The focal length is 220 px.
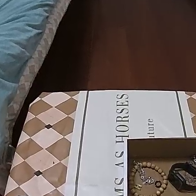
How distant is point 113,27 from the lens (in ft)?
5.556

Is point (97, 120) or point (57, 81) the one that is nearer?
point (97, 120)

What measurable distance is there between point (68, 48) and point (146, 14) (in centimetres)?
78.4

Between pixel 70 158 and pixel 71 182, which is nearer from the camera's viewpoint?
pixel 71 182

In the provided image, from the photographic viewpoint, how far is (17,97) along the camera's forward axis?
62.0cm

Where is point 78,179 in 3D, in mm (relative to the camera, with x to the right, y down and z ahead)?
(-40, 155, 407)

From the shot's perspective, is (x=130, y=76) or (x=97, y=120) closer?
(x=97, y=120)

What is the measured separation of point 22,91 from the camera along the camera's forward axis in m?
0.644

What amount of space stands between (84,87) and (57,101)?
0.691 metres

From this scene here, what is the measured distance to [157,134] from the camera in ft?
1.503

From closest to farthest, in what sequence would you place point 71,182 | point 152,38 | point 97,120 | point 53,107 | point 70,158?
1. point 71,182
2. point 70,158
3. point 97,120
4. point 53,107
5. point 152,38

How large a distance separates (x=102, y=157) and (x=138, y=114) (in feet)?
0.445

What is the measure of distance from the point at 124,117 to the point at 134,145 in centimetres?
11.8

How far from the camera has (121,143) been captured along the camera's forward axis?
452 mm

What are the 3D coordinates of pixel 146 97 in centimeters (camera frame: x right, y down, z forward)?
(11.8, -0.3, 53.6)

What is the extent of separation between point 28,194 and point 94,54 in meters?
1.164

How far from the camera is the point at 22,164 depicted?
1.452 ft

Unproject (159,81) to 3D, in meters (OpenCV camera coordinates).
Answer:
(0.347, -0.099, 1.223)

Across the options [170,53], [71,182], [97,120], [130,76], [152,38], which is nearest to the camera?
[71,182]

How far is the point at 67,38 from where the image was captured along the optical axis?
5.364 feet

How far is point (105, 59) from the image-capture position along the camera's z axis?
140.3 centimetres

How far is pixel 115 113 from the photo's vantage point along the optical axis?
1.673 ft

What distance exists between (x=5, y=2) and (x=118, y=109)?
676 millimetres
